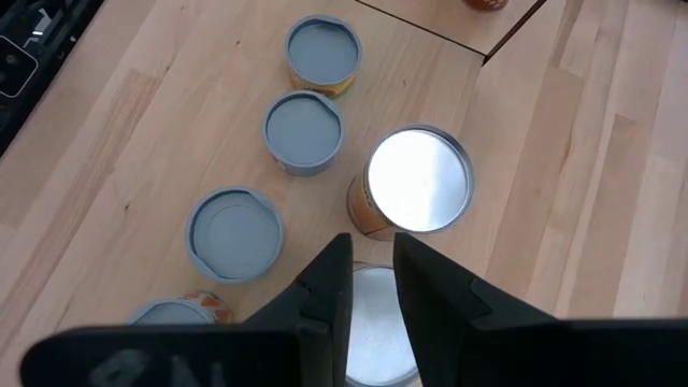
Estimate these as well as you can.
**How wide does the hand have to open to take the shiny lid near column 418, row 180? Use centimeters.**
approximately 6.8 cm

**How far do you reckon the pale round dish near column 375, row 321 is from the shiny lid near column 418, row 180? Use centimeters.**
approximately 8.6 cm

